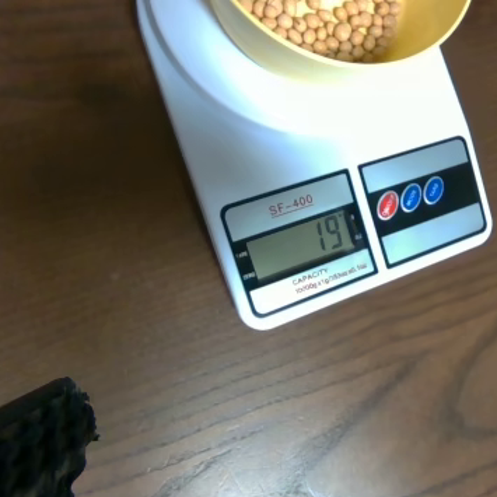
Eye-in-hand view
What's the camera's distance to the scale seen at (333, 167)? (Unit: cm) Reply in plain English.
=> About 22.6 cm.
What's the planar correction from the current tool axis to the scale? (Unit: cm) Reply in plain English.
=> You'd go 1.1 cm right and 1.1 cm up.
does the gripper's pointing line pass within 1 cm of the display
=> No.
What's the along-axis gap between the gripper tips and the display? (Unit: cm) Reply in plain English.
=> About 13.3 cm along the axis.
